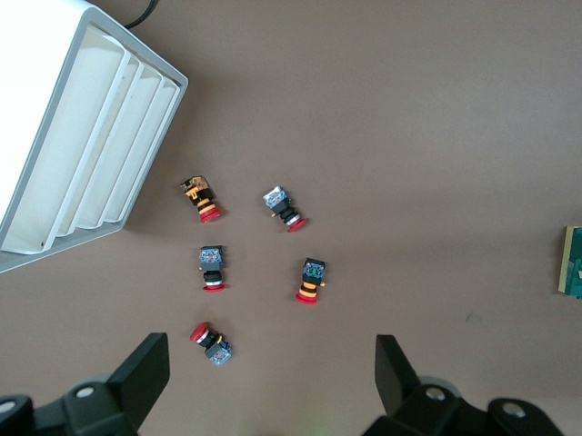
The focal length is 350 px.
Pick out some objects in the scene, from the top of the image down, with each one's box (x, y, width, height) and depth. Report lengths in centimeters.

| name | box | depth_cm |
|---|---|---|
| white plastic rack | [0, 0, 187, 272] | 37.7 |
| small toy figure | [180, 175, 41, 48] | 59.8 |
| small toy figure | [263, 186, 43, 47] | 60.4 |
| small toy figure | [199, 245, 26, 47] | 61.6 |
| small toy figure | [296, 258, 30, 46] | 60.7 |
| small toy figure | [190, 322, 42, 44] | 64.4 |

